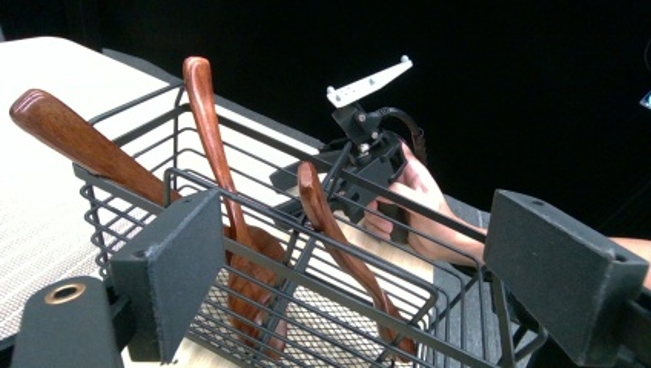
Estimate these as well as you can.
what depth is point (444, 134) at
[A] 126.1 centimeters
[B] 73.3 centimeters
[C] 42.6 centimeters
[A]
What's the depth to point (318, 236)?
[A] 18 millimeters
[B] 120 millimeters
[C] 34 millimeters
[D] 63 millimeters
[B]
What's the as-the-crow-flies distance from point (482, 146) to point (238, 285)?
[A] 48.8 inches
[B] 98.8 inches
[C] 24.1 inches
[A]
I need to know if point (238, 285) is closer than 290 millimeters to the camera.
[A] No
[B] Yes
[B]
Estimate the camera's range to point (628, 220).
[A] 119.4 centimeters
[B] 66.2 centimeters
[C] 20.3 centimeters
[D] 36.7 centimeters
[A]
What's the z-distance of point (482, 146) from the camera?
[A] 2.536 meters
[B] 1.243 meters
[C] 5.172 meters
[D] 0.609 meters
[B]
